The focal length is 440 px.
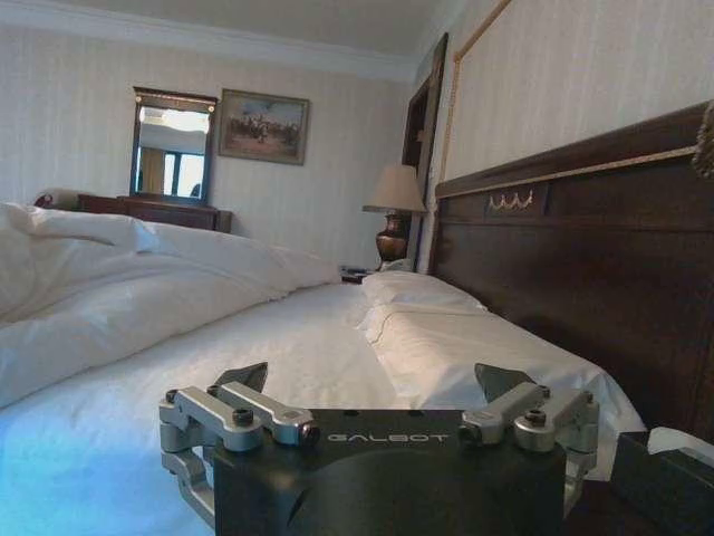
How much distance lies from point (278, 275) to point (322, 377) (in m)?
0.788

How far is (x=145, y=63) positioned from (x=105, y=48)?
1.173ft

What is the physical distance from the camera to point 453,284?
82.23 inches

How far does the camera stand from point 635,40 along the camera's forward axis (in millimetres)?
1029

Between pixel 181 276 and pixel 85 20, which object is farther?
pixel 85 20

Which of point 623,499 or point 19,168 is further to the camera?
point 19,168

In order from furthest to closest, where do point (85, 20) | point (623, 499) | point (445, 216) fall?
1. point (85, 20)
2. point (445, 216)
3. point (623, 499)

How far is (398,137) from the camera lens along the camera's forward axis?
4.101 meters

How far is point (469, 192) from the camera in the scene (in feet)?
6.397

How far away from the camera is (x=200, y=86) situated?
3924 millimetres

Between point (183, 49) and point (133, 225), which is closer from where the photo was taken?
point (133, 225)

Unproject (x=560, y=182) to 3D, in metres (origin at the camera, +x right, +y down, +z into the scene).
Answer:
(0.583, -0.248, 1.216)

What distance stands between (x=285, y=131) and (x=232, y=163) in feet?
1.866

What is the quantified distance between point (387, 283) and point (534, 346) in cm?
94.2

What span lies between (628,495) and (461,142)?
6.764ft

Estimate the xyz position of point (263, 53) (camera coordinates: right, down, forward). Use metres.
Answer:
(-0.801, -1.974, 3.928)

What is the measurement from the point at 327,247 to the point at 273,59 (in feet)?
5.816

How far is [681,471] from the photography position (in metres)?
0.475

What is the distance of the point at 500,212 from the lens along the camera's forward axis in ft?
5.262

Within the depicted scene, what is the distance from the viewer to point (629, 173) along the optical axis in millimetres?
945

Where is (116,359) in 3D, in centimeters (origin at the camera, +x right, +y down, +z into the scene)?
(-46.7, 17.4, 85.9)

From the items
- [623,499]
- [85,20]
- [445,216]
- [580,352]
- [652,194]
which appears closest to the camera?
[623,499]

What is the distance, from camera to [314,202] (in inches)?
162.08
